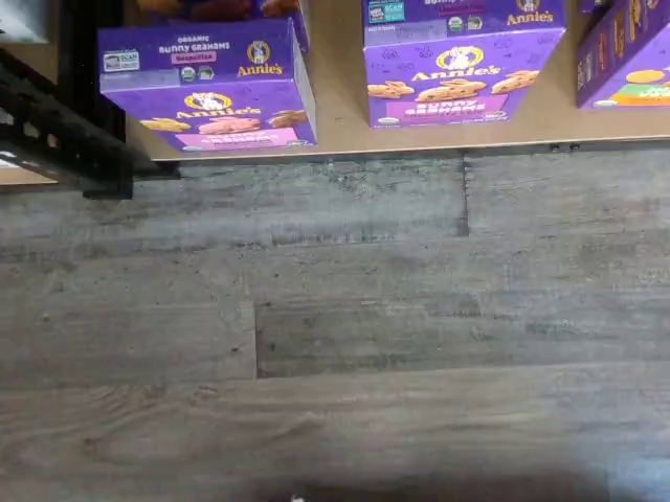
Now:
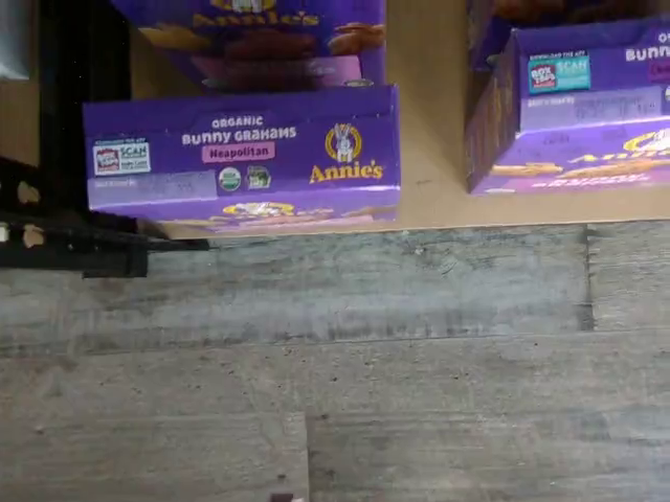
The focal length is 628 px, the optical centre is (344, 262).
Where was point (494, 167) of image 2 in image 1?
[369, 88]
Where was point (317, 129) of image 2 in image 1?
[242, 43]
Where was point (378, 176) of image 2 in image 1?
[279, 72]
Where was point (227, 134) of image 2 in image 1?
[187, 46]
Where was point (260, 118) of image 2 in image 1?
[207, 37]
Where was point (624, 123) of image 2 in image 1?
[427, 42]
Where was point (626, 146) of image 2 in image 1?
[438, 63]
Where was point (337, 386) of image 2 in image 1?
[278, 281]
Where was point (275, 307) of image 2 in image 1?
[231, 222]
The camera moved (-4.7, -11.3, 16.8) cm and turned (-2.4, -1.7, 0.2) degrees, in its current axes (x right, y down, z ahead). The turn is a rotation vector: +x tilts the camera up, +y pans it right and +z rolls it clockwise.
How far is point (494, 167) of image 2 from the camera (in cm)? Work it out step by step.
Same point in image 1: (369, 88)
Lens distortion: small
Without the rotation = (369, 88) rotated by (2.4, 1.7, -0.2) degrees = (387, 59)
Shift in y = 59 − 167 = -108 px
Pixels from centre = 59 − 262 = -203 px
Depth = (focal length × move down − pixels from centre × move ahead) / shift = (628 × (-11.3) − (-203) × 16.8) / (-108) = (-7096.4 − (-3410.4)) / (-108) = -3686 / (-108) = 34.1 cm
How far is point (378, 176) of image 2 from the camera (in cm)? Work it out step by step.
Same point in image 1: (279, 72)
Lens distortion: small
Without the rotation = (279, 72) rotated by (2.4, 1.7, -0.2) degrees = (296, 44)
Shift in y = 44 − 176 = -132 px
Pixels from centre = 44 − 262 = -218 px
Depth = (focal length × move down − pixels from centre × move ahead) / shift = (628 × (-11.3) − (-218) × 16.8) / (-132) = (-7096.4 − (-3662.4)) / (-132) = -3434 / (-132) = 26.0 cm
